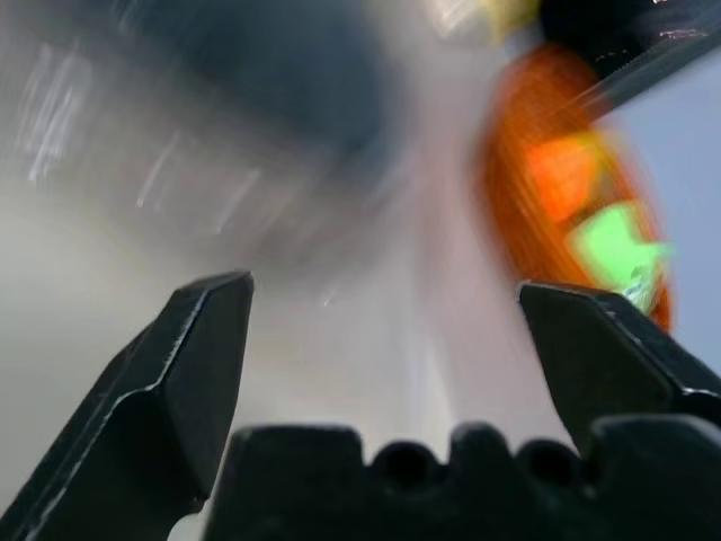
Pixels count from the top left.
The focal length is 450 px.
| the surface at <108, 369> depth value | 2.4 inches |
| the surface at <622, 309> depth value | 2.9 inches |
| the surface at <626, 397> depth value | 2.6 inches |
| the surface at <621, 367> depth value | 2.7 inches |
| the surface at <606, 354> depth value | 2.8 inches |
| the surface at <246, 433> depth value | 2.1 inches |
